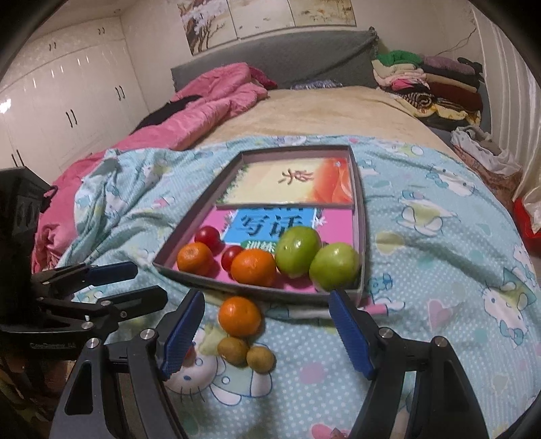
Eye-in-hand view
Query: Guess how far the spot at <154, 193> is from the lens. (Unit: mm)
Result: 418
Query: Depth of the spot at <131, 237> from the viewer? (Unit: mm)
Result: 327
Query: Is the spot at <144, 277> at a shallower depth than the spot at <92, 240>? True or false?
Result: true
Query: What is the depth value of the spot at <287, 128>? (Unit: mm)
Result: 562
